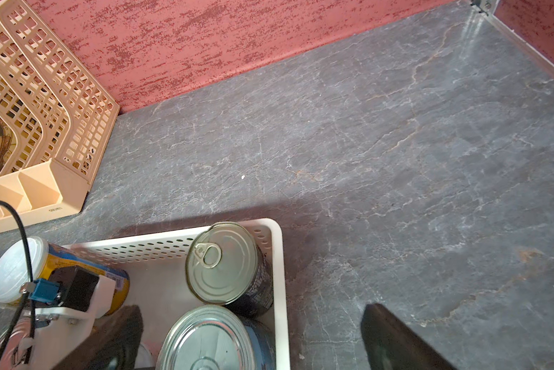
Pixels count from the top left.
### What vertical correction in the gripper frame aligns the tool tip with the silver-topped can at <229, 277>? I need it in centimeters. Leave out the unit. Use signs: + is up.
-8

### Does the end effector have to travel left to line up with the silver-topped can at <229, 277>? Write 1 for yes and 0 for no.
1

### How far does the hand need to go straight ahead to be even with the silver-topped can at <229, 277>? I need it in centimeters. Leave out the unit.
10

